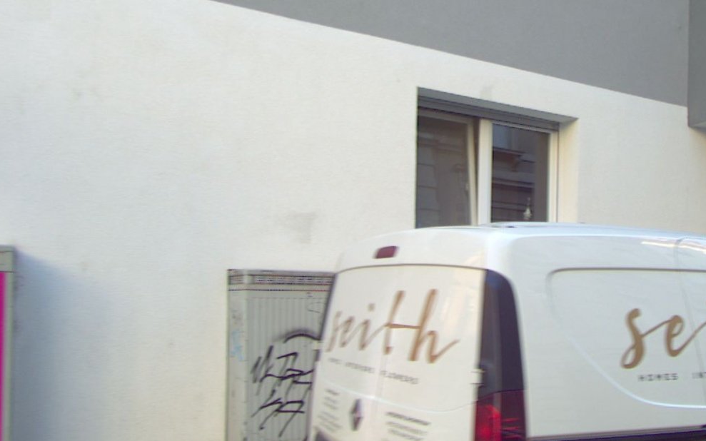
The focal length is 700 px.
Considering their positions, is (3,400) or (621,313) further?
(3,400)

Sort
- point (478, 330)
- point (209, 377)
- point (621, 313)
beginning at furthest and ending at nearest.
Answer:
point (209, 377) → point (621, 313) → point (478, 330)

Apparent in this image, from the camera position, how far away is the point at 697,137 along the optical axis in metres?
7.41

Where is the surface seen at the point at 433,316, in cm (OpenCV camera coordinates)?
(27, 31, 232)

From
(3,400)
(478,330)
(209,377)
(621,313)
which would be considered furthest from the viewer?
(209,377)

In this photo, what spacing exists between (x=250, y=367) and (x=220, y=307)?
23.8 inches

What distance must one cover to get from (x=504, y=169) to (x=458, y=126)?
3055 mm

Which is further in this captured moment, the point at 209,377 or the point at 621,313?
the point at 209,377

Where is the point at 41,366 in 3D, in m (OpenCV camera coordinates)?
(-1.97, 0.91, 4.73)

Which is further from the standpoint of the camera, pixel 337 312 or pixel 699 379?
pixel 337 312

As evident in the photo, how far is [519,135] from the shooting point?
30.1 ft

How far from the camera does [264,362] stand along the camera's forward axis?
4771 millimetres

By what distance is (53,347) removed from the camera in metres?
4.76

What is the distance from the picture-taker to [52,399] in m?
4.70

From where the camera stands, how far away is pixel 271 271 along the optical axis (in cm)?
496

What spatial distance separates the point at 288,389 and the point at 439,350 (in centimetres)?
283

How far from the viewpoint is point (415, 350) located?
232 centimetres

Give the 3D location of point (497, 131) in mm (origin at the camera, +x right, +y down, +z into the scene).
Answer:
(1870, -1088, 8998)

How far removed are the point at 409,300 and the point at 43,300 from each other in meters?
3.18

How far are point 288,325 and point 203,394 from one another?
0.81 m

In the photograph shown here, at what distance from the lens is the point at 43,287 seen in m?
4.78

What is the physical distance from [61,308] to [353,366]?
9.31 ft

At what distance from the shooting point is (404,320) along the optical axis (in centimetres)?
242
